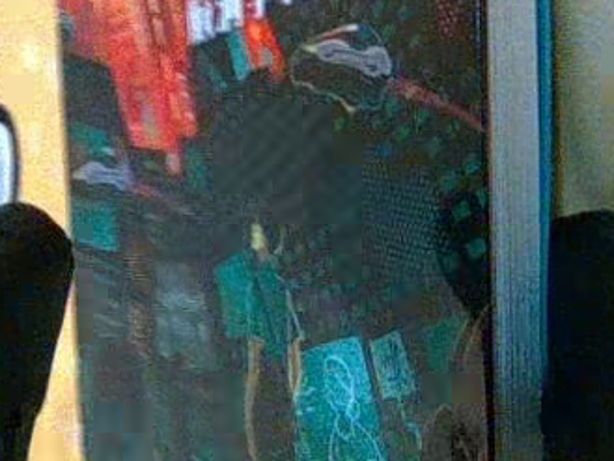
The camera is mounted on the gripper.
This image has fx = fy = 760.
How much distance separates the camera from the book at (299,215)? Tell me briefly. Maybe 12.0 cm.
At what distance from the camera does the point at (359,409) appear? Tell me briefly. Looks like 11.2 cm.
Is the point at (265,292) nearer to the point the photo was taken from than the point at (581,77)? no
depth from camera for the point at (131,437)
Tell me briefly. The depth is 17.8 cm.
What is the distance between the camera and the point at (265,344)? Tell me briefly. Roughly 13.2 cm.
